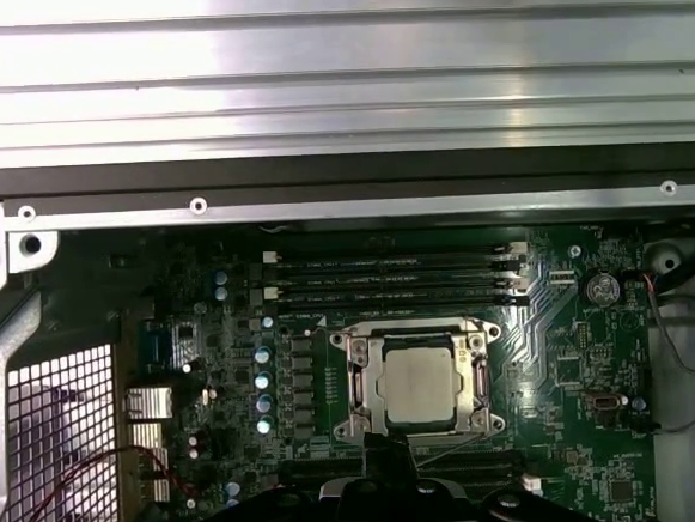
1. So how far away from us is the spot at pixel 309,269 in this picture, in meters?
Approximately 0.283 meters.
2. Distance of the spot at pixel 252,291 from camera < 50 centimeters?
yes
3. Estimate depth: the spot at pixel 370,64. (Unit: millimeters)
I'd say 312 millimeters.
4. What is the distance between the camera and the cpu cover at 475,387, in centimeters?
Roughly 27.7 centimeters from the viewpoint.
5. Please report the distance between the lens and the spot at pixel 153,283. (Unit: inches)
It's 11.3 inches away.
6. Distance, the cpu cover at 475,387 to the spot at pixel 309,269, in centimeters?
Somewhere around 12.1 centimeters.
